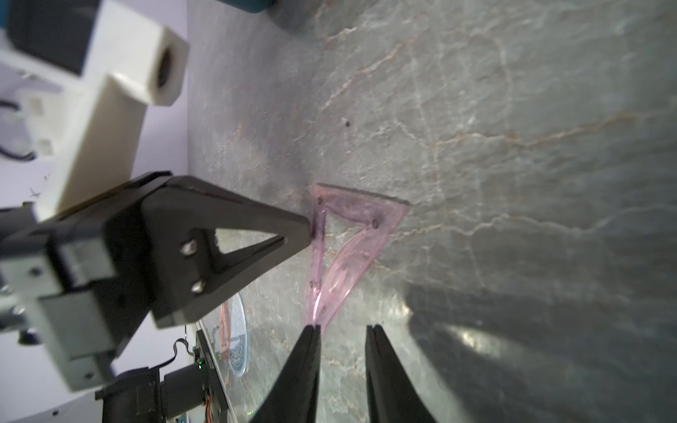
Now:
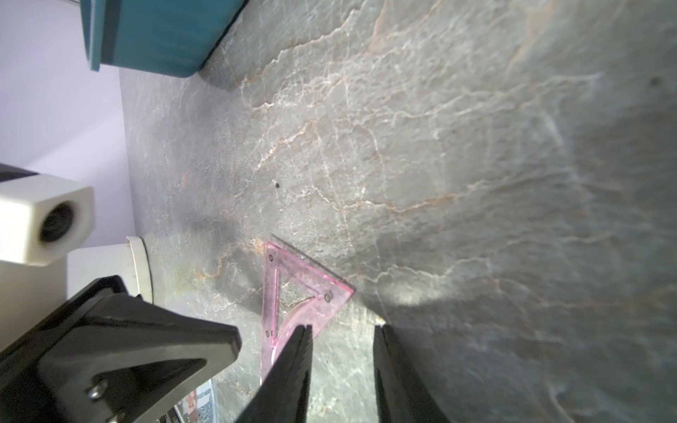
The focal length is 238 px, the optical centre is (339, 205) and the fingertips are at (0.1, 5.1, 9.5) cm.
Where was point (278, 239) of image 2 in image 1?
[340, 185]
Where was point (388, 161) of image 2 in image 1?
[520, 77]
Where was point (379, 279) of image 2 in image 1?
[476, 232]
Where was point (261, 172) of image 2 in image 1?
[328, 111]
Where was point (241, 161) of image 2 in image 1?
[305, 101]
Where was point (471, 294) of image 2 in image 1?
[639, 256]
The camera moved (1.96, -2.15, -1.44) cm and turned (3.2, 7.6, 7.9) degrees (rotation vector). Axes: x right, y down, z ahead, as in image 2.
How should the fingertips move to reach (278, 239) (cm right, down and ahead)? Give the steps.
In image 1: (340, 185)
Lens distortion: small, but non-square pixels can throw off triangulation
Depth by eye: about 14.7 cm
Right of the camera: about -3.8 cm
Down from the camera: about 1.9 cm
From the fingertips = (right, down, depth) - fingertips = (-3.8, 1.9, 14.7) - (0.1, 5.1, 9.5) = (-3.9, -3.2, 5.2) cm
Would the fingertips close on that exact spot? no
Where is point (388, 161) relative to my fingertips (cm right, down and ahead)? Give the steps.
In image 1: (520, 77)
Lens distortion: small
Corrected for the turn = (520, 77) rotated by (-3.2, -7.6, -7.9) degrees = (455, 84)
Shift in y = 84 - 161 = -77 px
Pixels from centre = 84 - 205 = -121 px
Depth = (focal length * move down - pixels from centre * move ahead) / shift = (238 * (-2.15) - (-121) * (-1.44)) / (-77) = (-511.7 - 174.24) / (-77) = -685.94 / (-77) = 8.9 cm
Right of the camera = (x - centre x) * depth / focal length = (388 - 339) * 8.9 / 238 = 1.8 cm
Down from the camera = (y - centre y) * depth / focal length = (161 - 205) * 8.9 / 238 = -1.6 cm
From the fingertips = (right, down, depth) - fingertips = (1.8, -1.6, 8.9) - (0.1, 5.1, 9.5) = (1.7, -6.7, -0.6) cm
Would the fingertips close on that exact spot? no
